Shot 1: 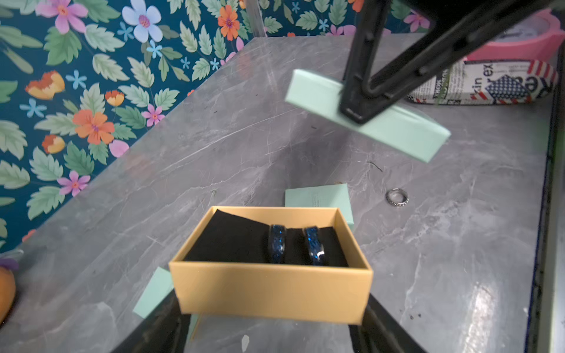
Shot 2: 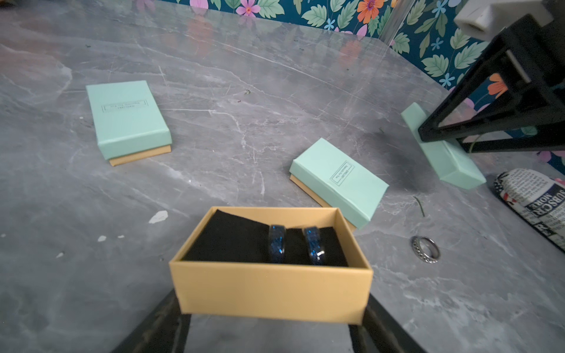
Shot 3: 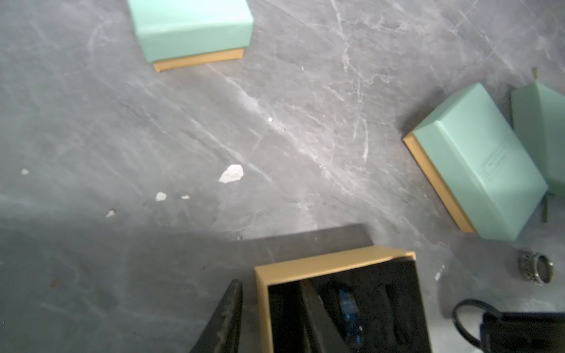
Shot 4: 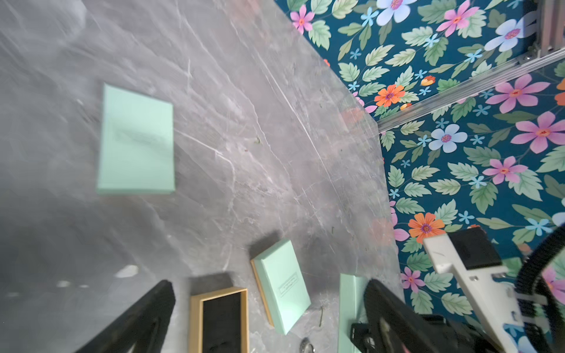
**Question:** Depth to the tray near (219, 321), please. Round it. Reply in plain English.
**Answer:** Its depth is about 0.18 m.

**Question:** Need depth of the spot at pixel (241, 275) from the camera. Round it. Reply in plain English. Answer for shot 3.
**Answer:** Its depth is about 0.10 m.

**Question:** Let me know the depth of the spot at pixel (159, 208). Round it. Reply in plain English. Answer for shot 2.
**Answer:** Roughly 0.16 m from the viewpoint.

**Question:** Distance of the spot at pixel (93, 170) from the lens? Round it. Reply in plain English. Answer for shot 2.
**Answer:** Approximately 0.16 m.

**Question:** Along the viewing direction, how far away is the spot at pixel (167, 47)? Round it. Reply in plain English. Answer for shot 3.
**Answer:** 0.09 m from the camera.

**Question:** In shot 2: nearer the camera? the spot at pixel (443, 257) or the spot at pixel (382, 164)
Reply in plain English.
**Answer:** The spot at pixel (443, 257), I think.

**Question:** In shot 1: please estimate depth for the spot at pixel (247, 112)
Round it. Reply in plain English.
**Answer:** I'd say 0.45 m.

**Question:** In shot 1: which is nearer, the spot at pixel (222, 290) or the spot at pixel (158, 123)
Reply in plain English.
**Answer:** The spot at pixel (222, 290).

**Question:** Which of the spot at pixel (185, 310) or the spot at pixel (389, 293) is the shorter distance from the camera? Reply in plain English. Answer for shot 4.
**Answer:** The spot at pixel (389, 293) is in front.

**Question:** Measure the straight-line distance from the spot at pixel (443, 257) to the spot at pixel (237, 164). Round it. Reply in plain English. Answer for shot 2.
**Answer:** It comes to 0.21 m.

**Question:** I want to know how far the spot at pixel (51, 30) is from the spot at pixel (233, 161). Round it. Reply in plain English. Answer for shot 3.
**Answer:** ~0.10 m

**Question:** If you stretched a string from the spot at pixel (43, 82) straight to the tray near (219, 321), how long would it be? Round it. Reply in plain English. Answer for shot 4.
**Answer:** 0.23 m or so.

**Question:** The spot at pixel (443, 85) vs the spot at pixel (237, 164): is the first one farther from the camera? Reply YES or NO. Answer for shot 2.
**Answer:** YES.

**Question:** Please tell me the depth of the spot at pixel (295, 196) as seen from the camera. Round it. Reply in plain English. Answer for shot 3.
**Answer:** About 0.11 m.

